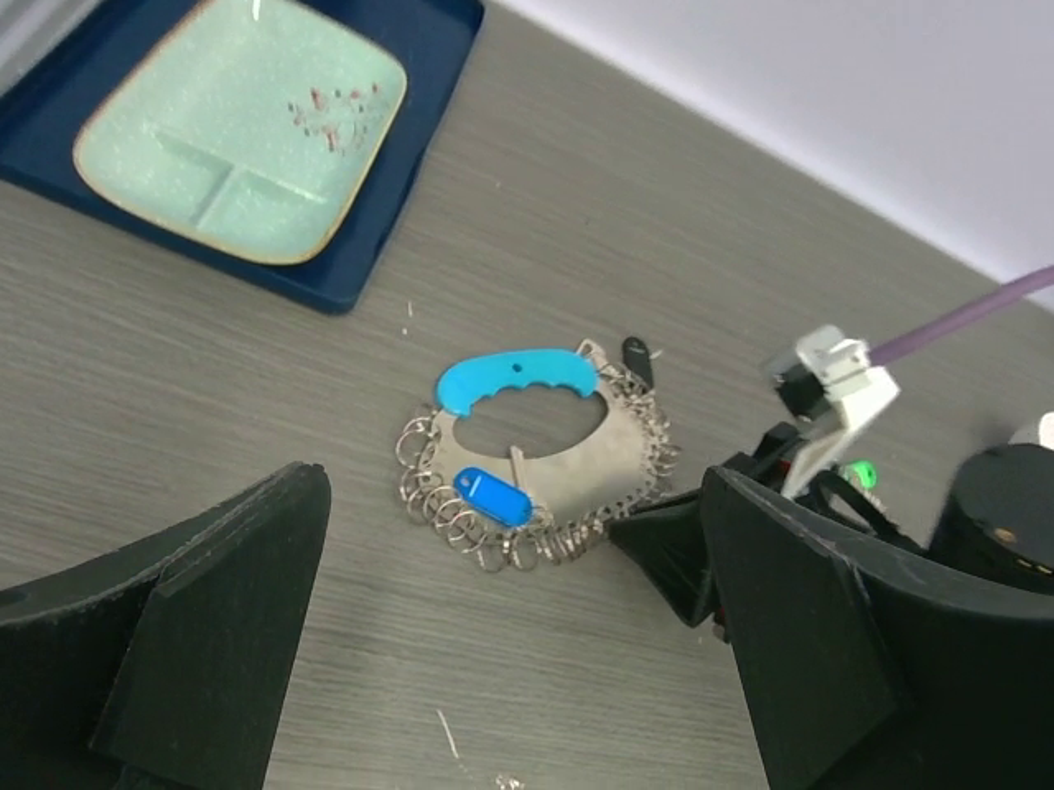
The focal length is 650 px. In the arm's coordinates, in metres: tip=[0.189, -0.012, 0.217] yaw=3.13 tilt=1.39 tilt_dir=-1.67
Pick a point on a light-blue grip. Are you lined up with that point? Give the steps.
Light-blue grip: pixel (473, 379)
Spot straight below the gripper: (340, 618)
Gap right in the picture ≈ 0.063 m
Gap up in the picture ≈ 0.147 m
Picture right, in the arm's axes = (cos(yaw), sin(yaw)) = (cos(3.13), sin(3.13)) = (-1.000, 0.012)
Picture up, in the arm's axes = (-sin(yaw), cos(yaw)) = (-0.012, -1.000)
Move = gap right × picture right + gap up × picture up = 0.063 × (-1.000, 0.012) + 0.147 × (-0.012, -1.000) = (-0.065, -0.146) m
Target = tip + move = (0.189, -0.012) + (-0.065, -0.146) = (0.124, -0.158) m
Length of the move = √((-0.065)² + (-0.146)²) = 0.160 m
Lined up (within 0.02 m)? 0.160 ≥ 0.02, so no
